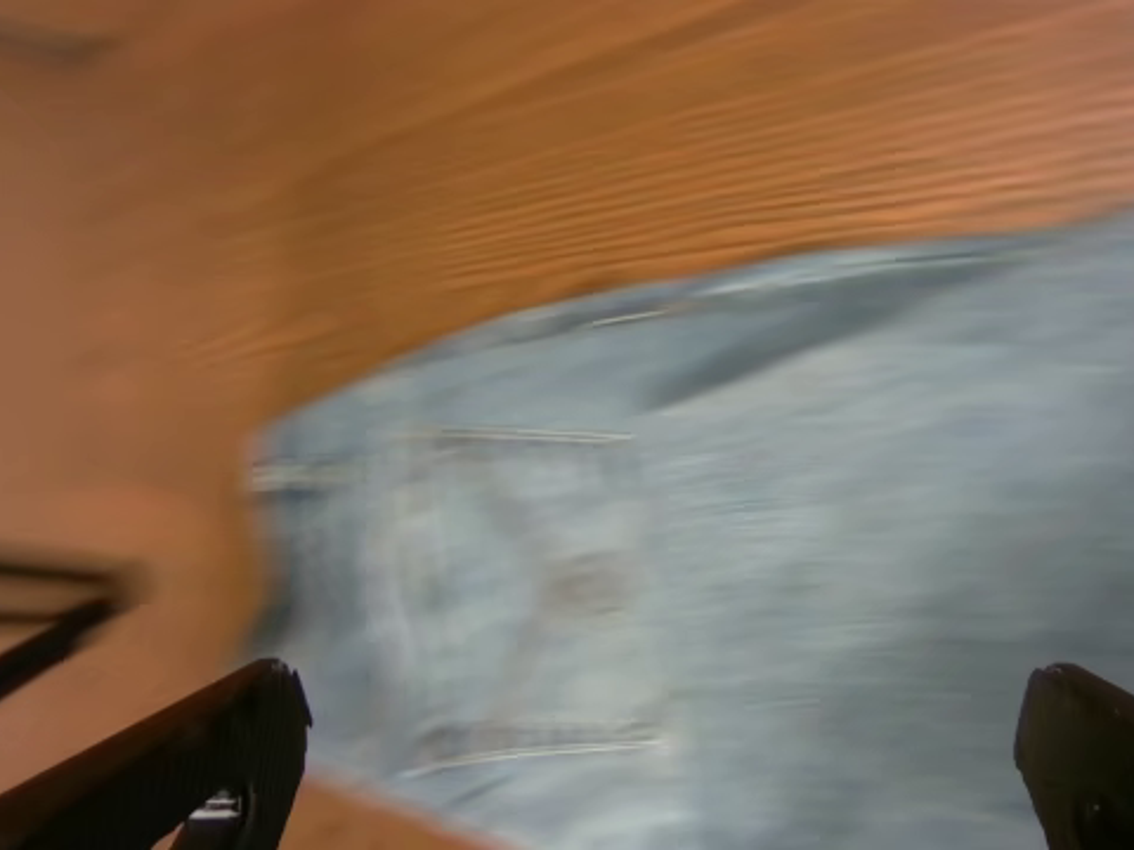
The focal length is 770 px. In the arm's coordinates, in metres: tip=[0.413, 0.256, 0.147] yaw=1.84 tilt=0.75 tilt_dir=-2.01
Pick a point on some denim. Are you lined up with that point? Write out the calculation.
Denim: pixel (702, 530)
Going straight down, the gripper lands at: (972, 556)
Gap right in the image ~ -0.094 m
Gap up in the image ~ 0.001 m
Image right, in the arm's axes = (cos(yaw), sin(yaw)) = (cos(1.84), sin(1.84)) = (-0.266, 0.964)
Image up, in the arm's axes = (-sin(yaw), cos(yaw)) = (-0.964, -0.266)
Move = gap right * image right + gap up * image up = -0.094 * (-0.266, 0.964) + 0.001 * (-0.964, -0.266) = (0.024, -0.091) m
Goal = tip + move = (0.413, 0.256) + (0.024, -0.091) = (0.437, 0.165) m
Distance to move = sqrt(0.024**2 + (-0.091)**2) = 0.094 m
Lined up (within 0.02 m)? 0.094 >= 0.02, so no
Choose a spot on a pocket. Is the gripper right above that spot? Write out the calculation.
Pocket: pixel (513, 511)
Going straight down, the gripper lands at: (972, 556)
Gap right in the image ~ -0.188 m
Gap up in the image ~ 0.003 m
Image right, in the arm's axes = (cos(yaw), sin(yaw)) = (cos(1.84), sin(1.84)) = (-0.266, 0.964)
Image up, in the arm's axes = (-sin(yaw), cos(yaw)) = (-0.964, -0.266)
Move = gap right * image right + gap up * image up = -0.188 * (-0.266, 0.964) + 0.003 * (-0.964, -0.266) = (0.047, -0.182) m
Goal = tip + move = (0.413, 0.256) + (0.047, -0.182) = (0.460, 0.074) m
Distance to move = sqrt(0.047**2 + (-0.182)**2) = 0.188 m
Lined up (within 0.02 m)? 0.188 >= 0.02, so no
